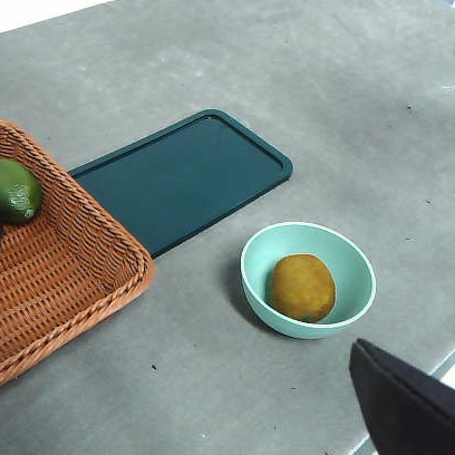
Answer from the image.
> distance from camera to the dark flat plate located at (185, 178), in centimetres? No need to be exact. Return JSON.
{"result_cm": 62}
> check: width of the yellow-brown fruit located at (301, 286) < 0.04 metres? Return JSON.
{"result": false}
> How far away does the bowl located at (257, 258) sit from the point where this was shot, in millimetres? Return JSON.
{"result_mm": 496}
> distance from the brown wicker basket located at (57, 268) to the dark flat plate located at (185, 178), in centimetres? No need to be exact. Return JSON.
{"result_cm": 20}
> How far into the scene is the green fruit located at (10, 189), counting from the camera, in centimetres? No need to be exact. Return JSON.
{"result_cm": 51}
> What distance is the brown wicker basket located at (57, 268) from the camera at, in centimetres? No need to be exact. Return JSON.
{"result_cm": 51}
